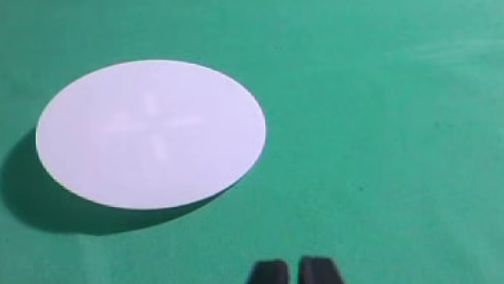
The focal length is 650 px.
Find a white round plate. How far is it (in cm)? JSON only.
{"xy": [153, 133], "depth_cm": 34.1}
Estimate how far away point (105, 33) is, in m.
0.440
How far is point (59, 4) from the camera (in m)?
0.476
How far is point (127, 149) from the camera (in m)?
0.331
